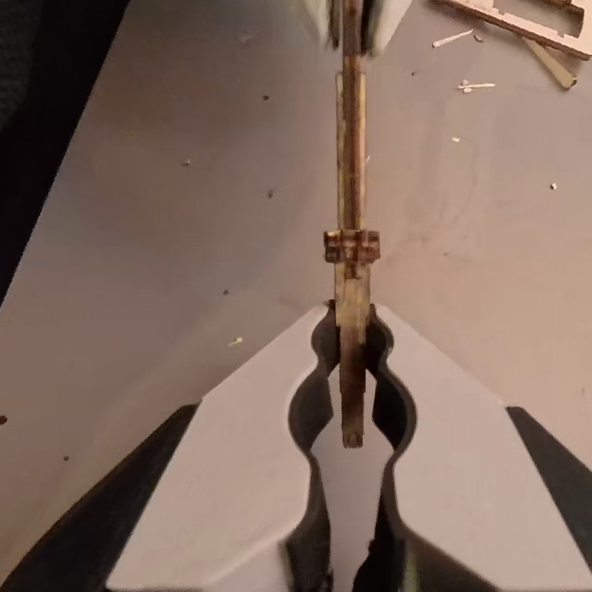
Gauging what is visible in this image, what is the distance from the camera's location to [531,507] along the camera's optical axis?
0.067 meters

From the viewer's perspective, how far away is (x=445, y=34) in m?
0.267

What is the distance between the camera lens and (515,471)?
0.073 metres

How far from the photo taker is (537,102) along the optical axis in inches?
9.85

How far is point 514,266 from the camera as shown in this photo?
0.205m

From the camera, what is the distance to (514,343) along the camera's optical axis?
0.189 m

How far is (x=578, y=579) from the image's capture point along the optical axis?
5.6cm

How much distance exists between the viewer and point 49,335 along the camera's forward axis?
0.180 m

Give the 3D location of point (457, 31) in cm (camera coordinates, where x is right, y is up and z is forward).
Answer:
(8.8, 13.3, 26.8)

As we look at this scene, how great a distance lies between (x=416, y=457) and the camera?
78mm
